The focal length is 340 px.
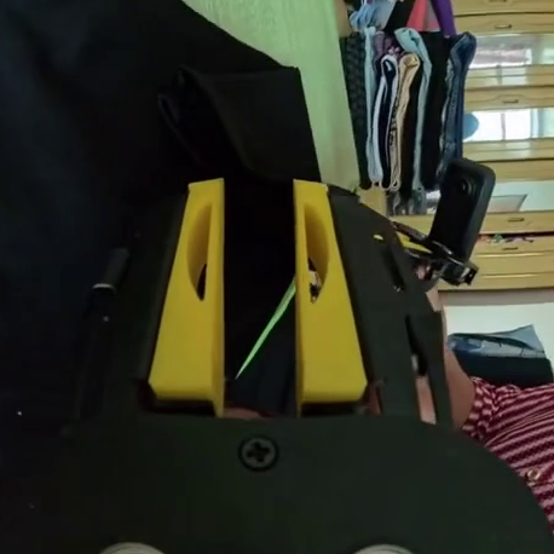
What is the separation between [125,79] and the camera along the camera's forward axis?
0.13 metres

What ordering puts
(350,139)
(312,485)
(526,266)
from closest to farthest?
(312,485) < (350,139) < (526,266)

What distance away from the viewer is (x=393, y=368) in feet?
0.24

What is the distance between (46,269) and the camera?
4.30 inches

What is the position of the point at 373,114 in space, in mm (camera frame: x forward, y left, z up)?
(718, -234, 372)

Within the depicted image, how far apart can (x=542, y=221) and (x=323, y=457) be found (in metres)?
1.97

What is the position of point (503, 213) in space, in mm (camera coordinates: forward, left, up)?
(1506, -1164, 265)

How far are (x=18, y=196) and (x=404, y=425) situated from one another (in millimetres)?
129

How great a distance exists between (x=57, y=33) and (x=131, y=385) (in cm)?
12.7

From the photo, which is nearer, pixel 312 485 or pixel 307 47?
pixel 312 485

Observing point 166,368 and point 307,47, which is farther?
point 307,47

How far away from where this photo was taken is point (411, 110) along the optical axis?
0.69 m

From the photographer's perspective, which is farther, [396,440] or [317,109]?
[317,109]

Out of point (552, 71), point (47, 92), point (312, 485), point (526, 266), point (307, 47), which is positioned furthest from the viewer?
point (526, 266)

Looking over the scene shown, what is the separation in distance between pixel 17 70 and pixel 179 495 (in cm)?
13.2

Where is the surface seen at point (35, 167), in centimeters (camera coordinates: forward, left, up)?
(9.8, 8.7, 3.5)

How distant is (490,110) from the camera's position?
4.383ft

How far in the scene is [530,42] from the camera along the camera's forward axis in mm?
1082

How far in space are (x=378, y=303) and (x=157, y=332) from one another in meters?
0.05

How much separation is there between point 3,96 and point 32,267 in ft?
0.20

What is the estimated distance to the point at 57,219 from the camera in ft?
0.36

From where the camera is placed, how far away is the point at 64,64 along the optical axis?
9.7cm

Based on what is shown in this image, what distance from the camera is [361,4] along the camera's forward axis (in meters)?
0.76
